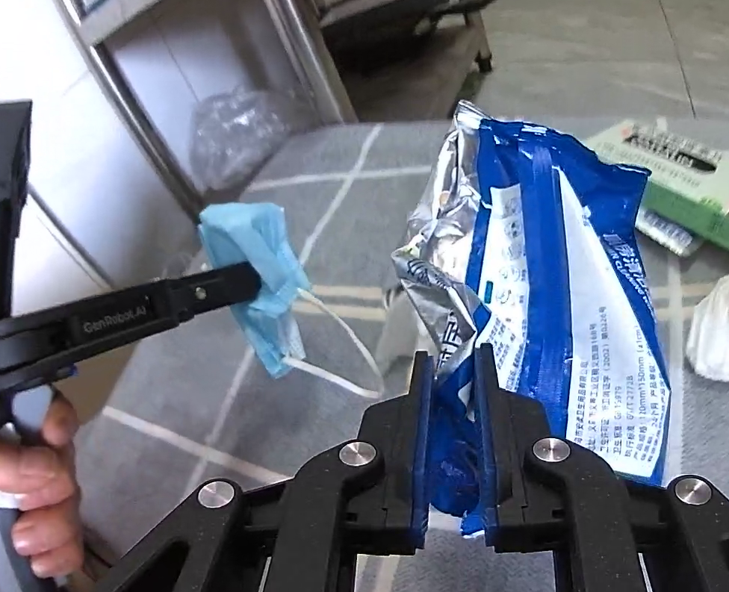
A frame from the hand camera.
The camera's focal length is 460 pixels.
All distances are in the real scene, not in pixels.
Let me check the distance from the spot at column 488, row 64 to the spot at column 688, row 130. roughly 70 centimetres
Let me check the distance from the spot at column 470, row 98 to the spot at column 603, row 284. roughly 79 centimetres
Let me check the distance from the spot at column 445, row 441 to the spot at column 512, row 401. roughly 4 centimetres
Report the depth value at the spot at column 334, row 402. 25 centimetres.
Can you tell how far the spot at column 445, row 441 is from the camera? Close to 12 centimetres.
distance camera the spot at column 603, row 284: It's about 14 centimetres away.
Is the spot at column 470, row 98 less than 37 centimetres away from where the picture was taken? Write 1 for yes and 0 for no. 0
